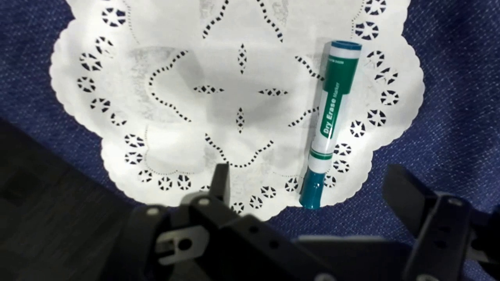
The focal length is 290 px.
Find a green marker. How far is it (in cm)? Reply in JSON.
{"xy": [344, 50], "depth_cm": 18.4}
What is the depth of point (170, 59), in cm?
19.5
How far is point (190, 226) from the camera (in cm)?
11.2
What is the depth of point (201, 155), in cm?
22.4
